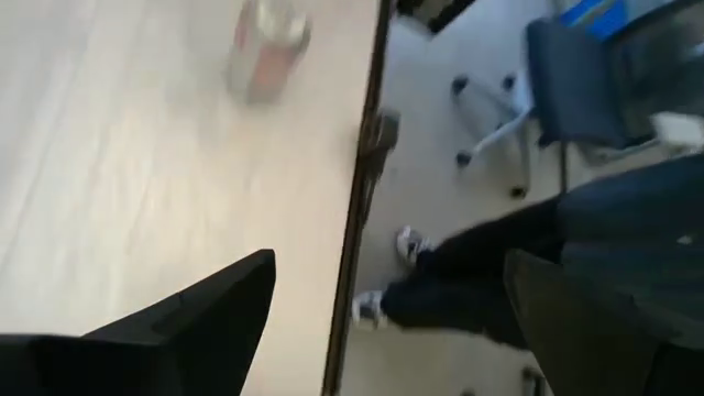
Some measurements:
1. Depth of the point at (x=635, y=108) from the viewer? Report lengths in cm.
It's about 148.6 cm away.
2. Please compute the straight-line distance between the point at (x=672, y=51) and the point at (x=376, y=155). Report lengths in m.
Best guess: 1.680 m.
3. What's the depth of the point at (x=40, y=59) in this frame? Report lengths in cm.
Approximately 32.6 cm.
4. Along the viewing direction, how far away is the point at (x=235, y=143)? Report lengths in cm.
That's 39.6 cm.
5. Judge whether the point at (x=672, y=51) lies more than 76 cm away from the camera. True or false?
True.
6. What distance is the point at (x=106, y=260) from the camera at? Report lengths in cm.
Somewhere near 32.4 cm.
